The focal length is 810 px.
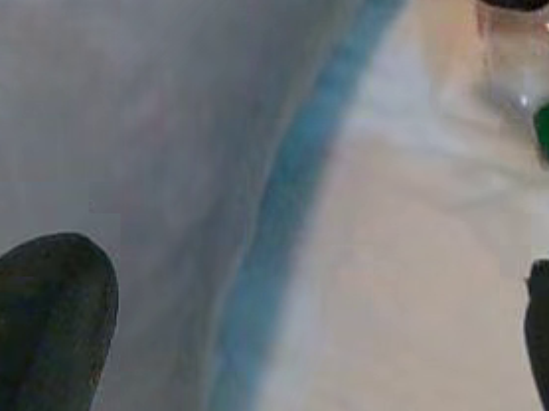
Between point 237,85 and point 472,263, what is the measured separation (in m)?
0.138

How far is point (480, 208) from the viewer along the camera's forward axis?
350 millimetres

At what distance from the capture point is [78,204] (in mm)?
219

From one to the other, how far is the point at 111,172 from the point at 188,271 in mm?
36

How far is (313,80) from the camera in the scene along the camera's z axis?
1.053 feet

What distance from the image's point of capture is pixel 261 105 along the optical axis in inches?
10.56

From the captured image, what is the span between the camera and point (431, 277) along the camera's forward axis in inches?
13.16

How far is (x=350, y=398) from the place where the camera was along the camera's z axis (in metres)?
0.310

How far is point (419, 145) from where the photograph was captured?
0.371 meters

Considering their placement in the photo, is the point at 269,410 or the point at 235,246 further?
the point at 269,410

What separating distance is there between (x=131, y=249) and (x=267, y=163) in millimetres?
75

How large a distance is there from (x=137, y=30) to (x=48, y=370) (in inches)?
7.26

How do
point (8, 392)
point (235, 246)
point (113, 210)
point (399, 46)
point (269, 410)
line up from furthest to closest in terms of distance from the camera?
point (399, 46) → point (269, 410) → point (235, 246) → point (113, 210) → point (8, 392)

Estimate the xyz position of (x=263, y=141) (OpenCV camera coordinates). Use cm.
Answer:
(-0.4, -2.1, 27.2)

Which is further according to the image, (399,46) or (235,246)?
(399,46)

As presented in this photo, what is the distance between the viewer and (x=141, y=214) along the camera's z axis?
0.737ft

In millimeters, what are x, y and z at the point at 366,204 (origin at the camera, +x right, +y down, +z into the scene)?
(40, 0, 355)

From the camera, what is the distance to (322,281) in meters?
0.335

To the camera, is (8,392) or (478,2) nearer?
(8,392)

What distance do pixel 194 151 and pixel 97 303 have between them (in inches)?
5.83

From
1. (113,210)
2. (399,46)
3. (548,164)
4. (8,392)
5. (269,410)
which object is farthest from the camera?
(399,46)

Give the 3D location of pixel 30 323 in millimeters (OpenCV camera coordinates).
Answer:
(-23, 11, 76)

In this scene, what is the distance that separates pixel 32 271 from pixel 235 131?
0.561ft
